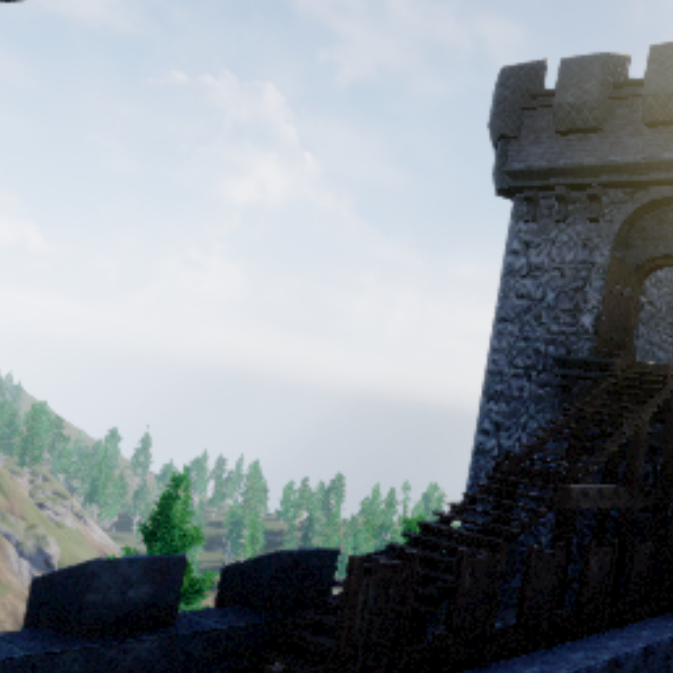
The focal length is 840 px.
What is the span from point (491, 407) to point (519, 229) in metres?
4.92

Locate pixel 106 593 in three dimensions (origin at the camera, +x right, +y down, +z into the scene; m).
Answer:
(-2.71, 3.23, 11.04)

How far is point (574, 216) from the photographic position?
21.5 meters

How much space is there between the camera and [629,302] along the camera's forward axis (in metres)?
20.1

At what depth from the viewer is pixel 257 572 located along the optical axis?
13.3 metres

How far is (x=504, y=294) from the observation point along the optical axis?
22.7 meters

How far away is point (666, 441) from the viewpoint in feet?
58.1

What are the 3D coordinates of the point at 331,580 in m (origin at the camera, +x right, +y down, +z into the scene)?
(0.00, 4.05, 13.89)

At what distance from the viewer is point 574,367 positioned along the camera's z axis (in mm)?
20153

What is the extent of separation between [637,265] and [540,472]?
25.8 feet

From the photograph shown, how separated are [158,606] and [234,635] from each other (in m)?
1.23

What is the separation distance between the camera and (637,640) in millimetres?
13865

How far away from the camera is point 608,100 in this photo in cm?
2077

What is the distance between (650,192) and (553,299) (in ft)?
12.0

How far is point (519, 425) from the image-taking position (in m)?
21.5

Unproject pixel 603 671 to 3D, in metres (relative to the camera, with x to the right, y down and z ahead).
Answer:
(4.18, 5.28, 12.16)
